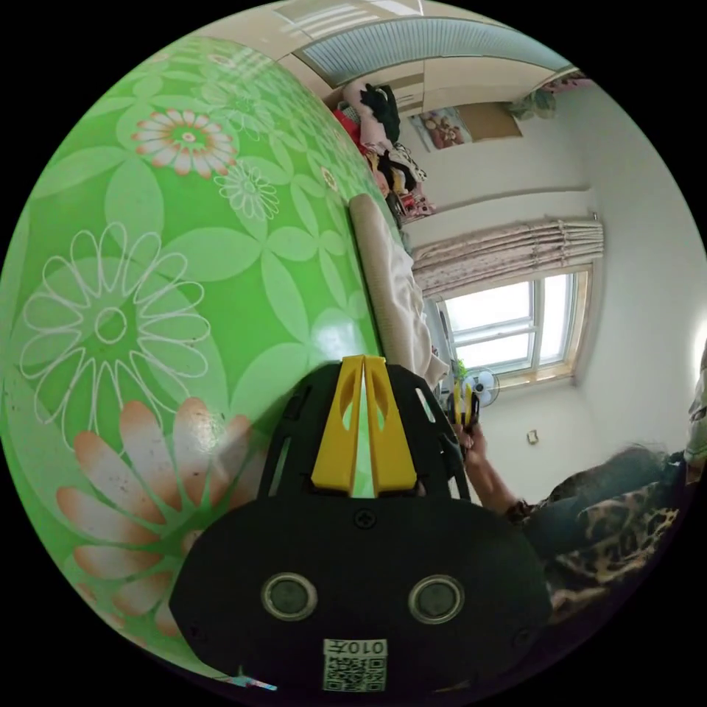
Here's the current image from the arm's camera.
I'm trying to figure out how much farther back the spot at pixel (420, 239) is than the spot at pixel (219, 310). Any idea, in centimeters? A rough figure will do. 176 centimetres
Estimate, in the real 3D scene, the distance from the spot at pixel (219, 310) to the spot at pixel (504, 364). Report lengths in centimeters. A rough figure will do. 410 centimetres
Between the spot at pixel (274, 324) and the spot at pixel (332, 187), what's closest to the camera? the spot at pixel (274, 324)
